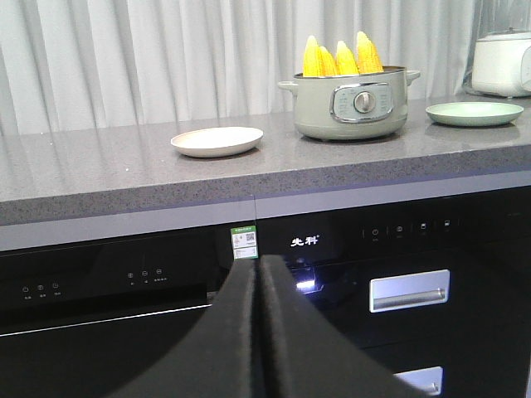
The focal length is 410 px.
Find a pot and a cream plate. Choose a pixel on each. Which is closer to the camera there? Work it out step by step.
Pot: at (354, 107), depth ≈ 78.1 cm
Cream plate: at (191, 140), depth ≈ 90.5 cm
Depths: 78.1 < 90.5
Answer: pot
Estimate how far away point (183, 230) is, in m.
0.713
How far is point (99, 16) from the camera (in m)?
1.154
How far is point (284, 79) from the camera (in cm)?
127.6
